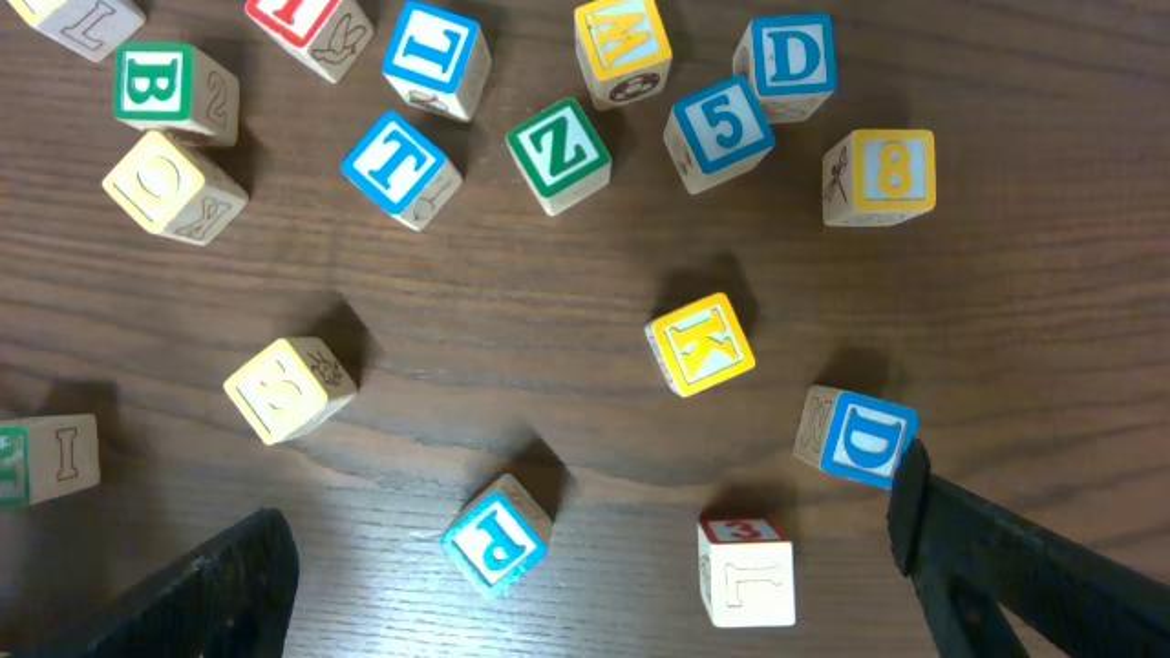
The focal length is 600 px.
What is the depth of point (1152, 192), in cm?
24.6
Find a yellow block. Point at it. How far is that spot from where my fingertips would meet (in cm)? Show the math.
Where the fingertips would meet: at (577, 544), depth ≈ 9.5 cm
Yellow block: at (697, 337), depth ≈ 21.6 cm
Forward = object depth − fingertip depth = 21.6 − 9.5 = 12.1 cm
Right of the fingertips ≈ 4.3 cm
Down from the fingertips ≈ -3.1 cm
Straight-line distance = √(forward² + right² + down²) = √(12.1² + 4.3² + (-3.1)²) = 13.2 cm
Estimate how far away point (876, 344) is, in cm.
24.6
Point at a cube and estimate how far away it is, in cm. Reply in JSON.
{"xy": [289, 386], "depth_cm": 21.9}
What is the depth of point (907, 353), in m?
0.246
